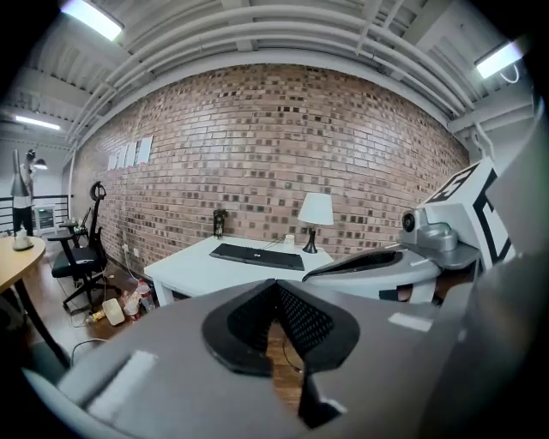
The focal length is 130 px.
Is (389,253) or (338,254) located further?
(338,254)

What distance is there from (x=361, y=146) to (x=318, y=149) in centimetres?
36.6

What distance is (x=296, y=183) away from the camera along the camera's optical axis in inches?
34.64

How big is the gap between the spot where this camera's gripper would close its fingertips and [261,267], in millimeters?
456

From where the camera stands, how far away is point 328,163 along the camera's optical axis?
2.799ft

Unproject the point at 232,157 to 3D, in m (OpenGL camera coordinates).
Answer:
(-0.306, 0.448, -0.887)

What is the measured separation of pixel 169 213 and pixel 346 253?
151.3cm

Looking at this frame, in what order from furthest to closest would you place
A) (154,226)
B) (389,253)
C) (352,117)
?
(154,226) > (352,117) > (389,253)

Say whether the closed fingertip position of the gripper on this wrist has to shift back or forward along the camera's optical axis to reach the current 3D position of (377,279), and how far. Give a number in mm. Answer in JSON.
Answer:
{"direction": "back", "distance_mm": 50}

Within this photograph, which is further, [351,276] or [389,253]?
[389,253]

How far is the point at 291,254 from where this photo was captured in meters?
0.657

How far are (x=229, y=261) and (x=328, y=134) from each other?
1.061 metres

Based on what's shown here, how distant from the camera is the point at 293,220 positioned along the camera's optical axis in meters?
0.904

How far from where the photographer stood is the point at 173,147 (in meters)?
0.903

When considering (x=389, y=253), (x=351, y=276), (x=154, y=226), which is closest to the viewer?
(x=351, y=276)

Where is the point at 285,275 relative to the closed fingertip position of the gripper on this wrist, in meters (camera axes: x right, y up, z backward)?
(0.036, -0.177, -0.377)

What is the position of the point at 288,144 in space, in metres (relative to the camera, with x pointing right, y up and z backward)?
(0.104, 0.526, -0.856)

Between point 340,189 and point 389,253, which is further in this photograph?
point 340,189

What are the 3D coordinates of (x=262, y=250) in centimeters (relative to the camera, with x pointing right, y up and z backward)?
(-6.4, -17.5, -66.7)

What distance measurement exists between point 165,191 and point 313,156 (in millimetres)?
1260

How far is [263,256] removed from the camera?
0.602 metres

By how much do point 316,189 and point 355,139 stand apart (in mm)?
539

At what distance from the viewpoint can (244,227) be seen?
0.929 metres

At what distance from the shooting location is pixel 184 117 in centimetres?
87.2

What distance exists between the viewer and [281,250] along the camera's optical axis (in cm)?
77.1

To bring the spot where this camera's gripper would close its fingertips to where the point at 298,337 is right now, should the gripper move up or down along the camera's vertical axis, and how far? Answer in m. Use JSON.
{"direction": "down", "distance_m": 0.028}

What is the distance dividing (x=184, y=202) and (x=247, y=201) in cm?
54.4
